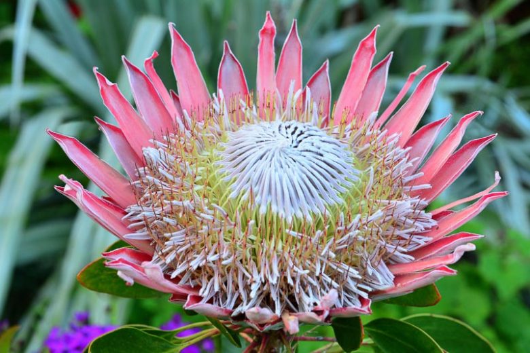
how long the flower crown of bracts at 276,186 is? Give it in centimeters. Use a full sentence.
Measured along its longest side, the flower crown of bracts at 276,186 is about 18.7cm.
How long does the flower head center at 287,168 measure from end to end? Give it in centimeters. Use a full sentence.
At full length, the flower head center at 287,168 measures close to 5.9cm.
What's the length of the vector from the flower crown of bracts at 276,186 to the flower head center at 287,168? Give it in centimeters. Use a full sentence.
From the flower crown of bracts at 276,186 to the flower head center at 287,168 it is 1.0cm.
